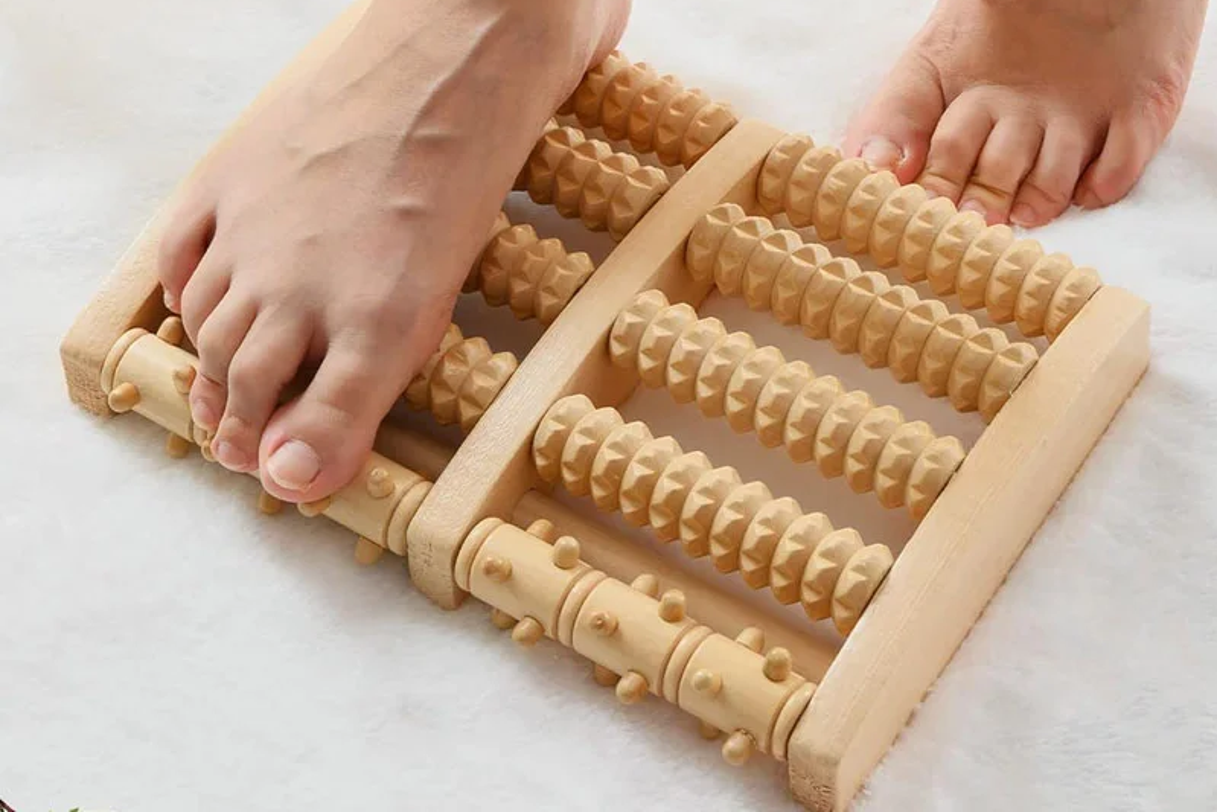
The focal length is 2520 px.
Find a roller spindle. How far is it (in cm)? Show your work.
Pixel: (783, 404)
Opposite edges: (616, 322), (945, 483)
Apparent size = √((945 - 616)² + (483 - 322)²) = 366 px
Real size ≈ 11.7 cm
Depth = focal length × real size / apparent size = 2520 × 11.7 / 366 = 80.6 cm
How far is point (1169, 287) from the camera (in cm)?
87.0
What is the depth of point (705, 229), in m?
0.85
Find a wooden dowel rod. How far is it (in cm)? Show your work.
Pixel: (678, 579)
Opposite edges: (520, 500), (830, 661)
Apparent size = √((830 - 520)² + (661 - 500)²) = 349 px
Real size ≈ 11.1 cm
Depth = focal length × real size / apparent size = 2520 × 11.1 / 349 = 80.1 cm
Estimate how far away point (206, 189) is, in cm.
85.9
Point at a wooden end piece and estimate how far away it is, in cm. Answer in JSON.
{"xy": [140, 258], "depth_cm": 86.5}
